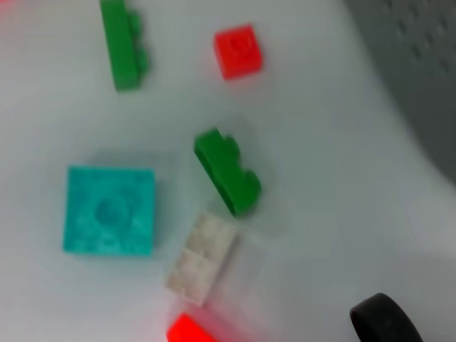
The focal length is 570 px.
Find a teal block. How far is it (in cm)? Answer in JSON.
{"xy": [110, 200], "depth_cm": 21.1}
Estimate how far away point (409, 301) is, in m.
0.22
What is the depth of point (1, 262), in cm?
21.4
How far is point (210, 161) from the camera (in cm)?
21.3
